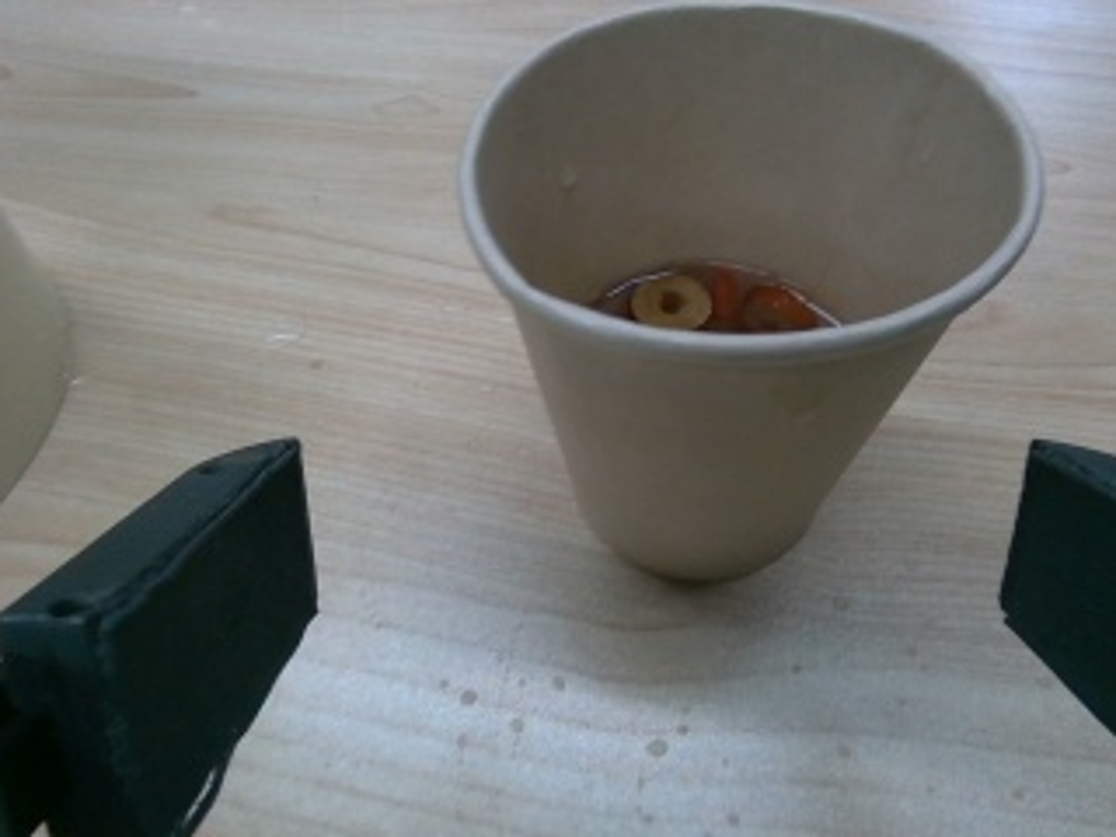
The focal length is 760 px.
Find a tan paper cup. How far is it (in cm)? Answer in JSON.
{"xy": [775, 137], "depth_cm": 13.3}
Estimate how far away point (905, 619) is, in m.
0.144
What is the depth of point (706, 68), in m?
0.126
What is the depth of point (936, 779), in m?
0.129
